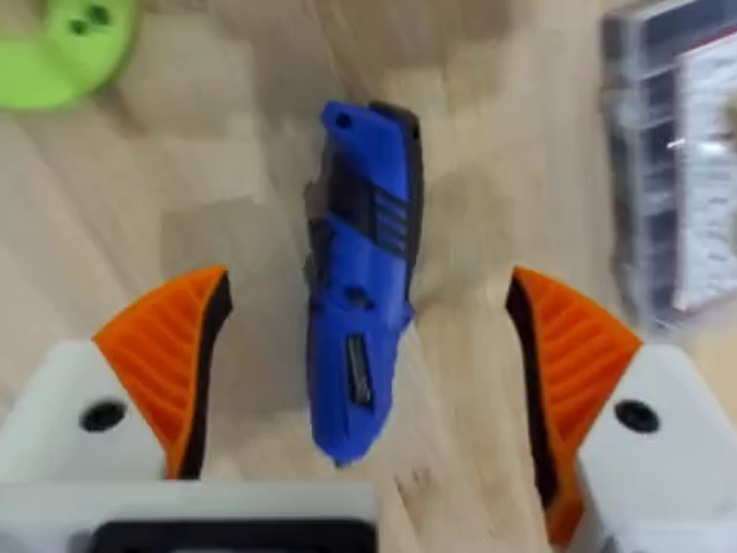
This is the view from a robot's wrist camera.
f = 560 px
- range to the surface at (395, 174): 23.9 cm
- greater camera distance (the surface at (533, 498), the surface at (26, 251)): the surface at (533, 498)
- the surface at (588, 91) depth (from camera): 27.9 cm
- nearer item, the surface at (613, 186) vs the surface at (364, 155): the surface at (364, 155)
- line length the surface at (395, 174) to the surface at (26, 251): 17.7 cm
- depth to the surface at (700, 304): 32.8 cm
